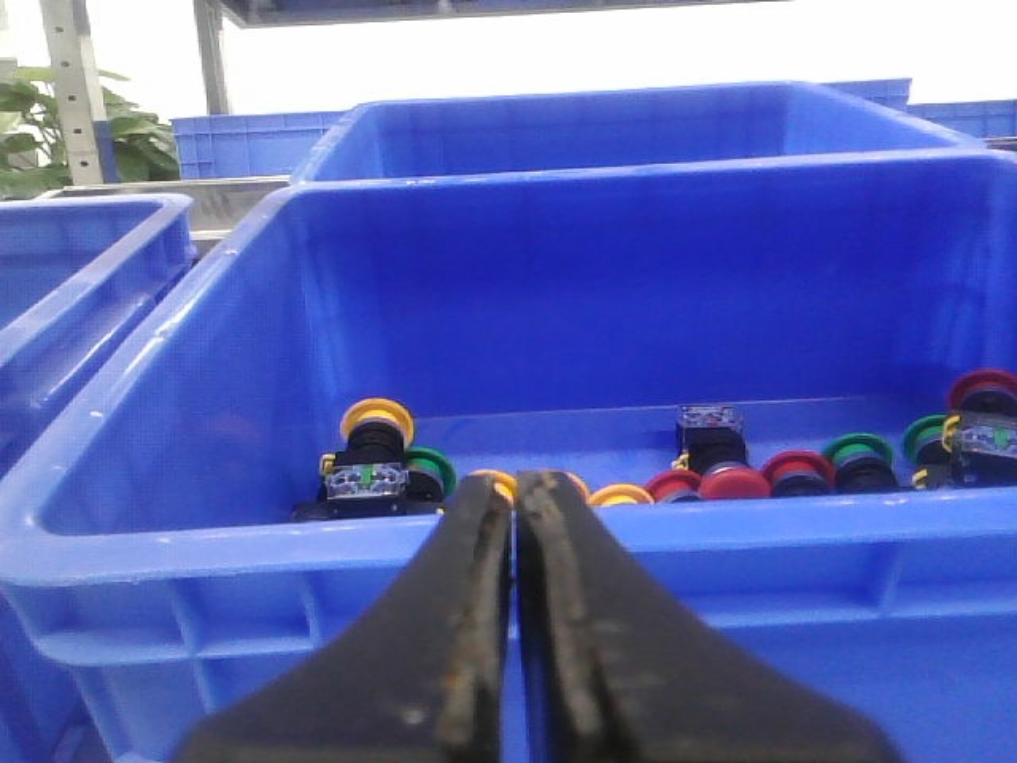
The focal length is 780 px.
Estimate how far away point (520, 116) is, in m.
0.757
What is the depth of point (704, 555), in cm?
17.5
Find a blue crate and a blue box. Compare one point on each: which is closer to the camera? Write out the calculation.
Blue crate: pixel (231, 143), depth ≈ 147.8 cm
Blue box: pixel (467, 135), depth ≈ 76.3 cm
Depths: 76.3 < 147.8
Closer to the camera: blue box
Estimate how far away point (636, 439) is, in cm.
48.8
